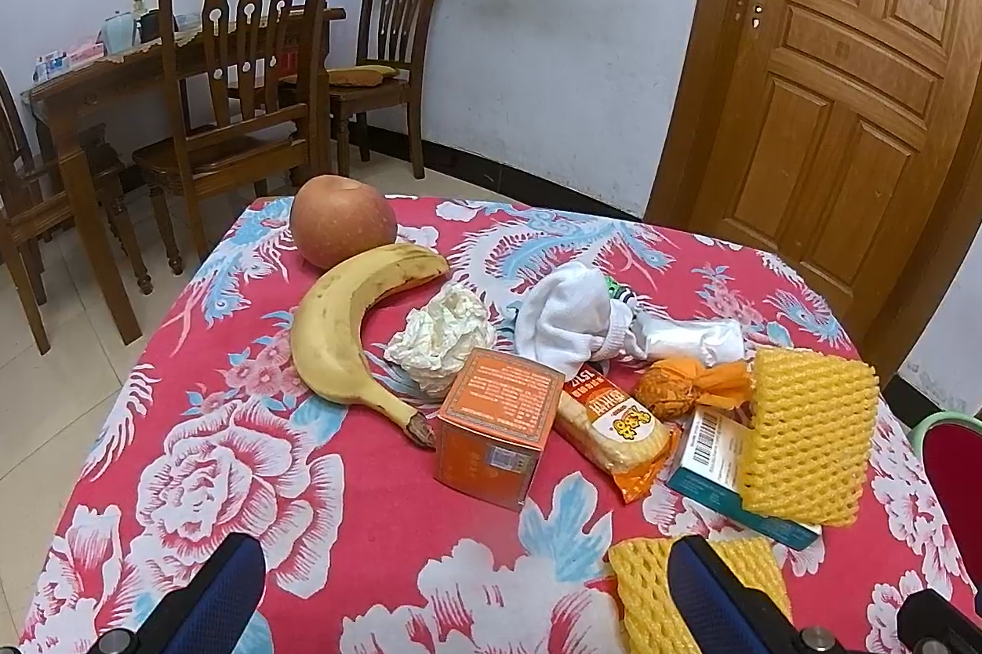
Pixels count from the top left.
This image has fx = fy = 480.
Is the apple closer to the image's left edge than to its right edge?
Yes
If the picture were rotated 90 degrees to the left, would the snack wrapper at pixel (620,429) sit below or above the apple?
Above
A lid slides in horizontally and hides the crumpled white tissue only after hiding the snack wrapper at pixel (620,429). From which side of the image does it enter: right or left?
Right
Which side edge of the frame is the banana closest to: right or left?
Left
